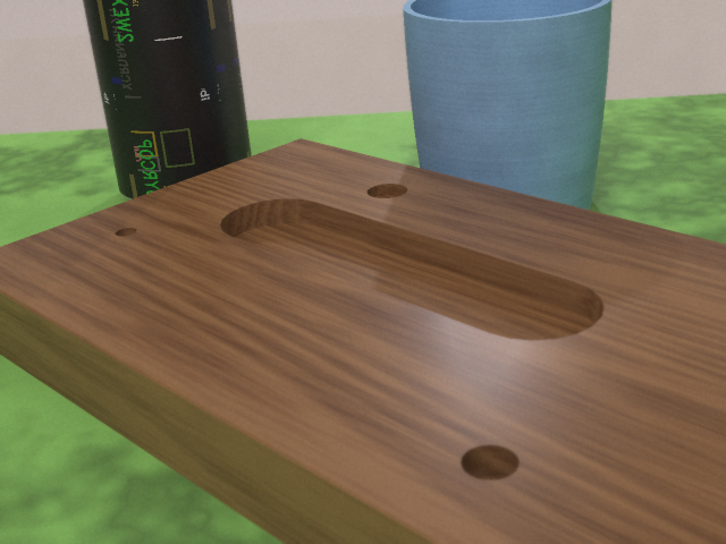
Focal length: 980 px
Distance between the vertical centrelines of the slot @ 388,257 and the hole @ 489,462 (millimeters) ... 94 millimetres
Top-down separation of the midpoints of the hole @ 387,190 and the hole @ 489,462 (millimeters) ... 143 millimetres
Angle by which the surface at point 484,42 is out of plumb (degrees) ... 1 degree
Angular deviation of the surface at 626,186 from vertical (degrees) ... 90 degrees
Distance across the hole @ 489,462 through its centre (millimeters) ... 11 millimetres
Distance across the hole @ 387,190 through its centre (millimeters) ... 13 millimetres
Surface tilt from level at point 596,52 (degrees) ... 88 degrees
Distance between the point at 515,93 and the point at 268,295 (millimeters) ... 109 millimetres
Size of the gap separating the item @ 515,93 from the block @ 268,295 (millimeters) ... 6 millimetres
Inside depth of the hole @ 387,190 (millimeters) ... 4 millimetres
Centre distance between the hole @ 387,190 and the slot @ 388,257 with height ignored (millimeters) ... 50 millimetres
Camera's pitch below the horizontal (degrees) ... 25 degrees
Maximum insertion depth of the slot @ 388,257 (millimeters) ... 8 millimetres
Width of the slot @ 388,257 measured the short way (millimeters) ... 33 millimetres
